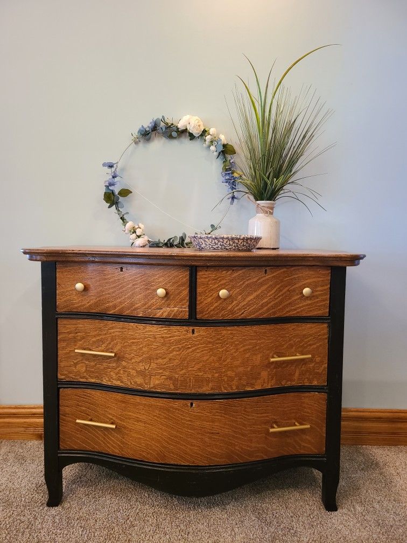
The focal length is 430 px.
Estimate how far from the lens the floral hoop wreath located at (x=170, y=133) is. Answer: approx. 1.57 metres
From where this photo was taken, how far away is the white ceramic vase located at (x=265, y=225)? Answer: approx. 1.41 metres
At what distance from the camera does the tiger oak dresser located at (x=193, y=363) appear? Answer: approx. 1.18 metres
